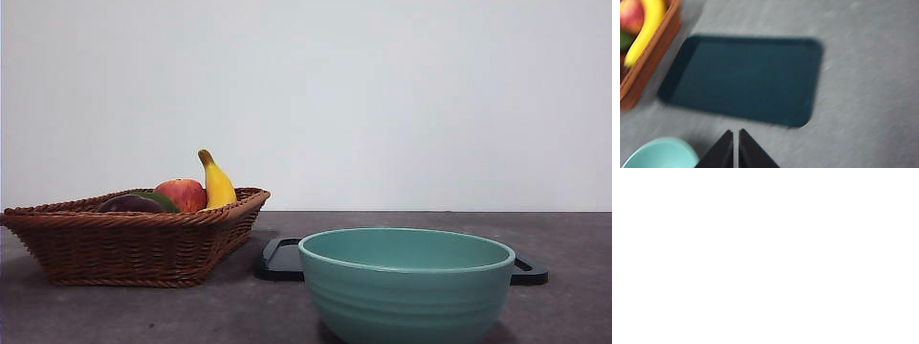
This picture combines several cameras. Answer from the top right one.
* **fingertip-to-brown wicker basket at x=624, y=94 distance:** 35.5 cm.
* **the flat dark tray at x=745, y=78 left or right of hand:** Right.
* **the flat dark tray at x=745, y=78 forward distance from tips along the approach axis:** 30.4 cm.
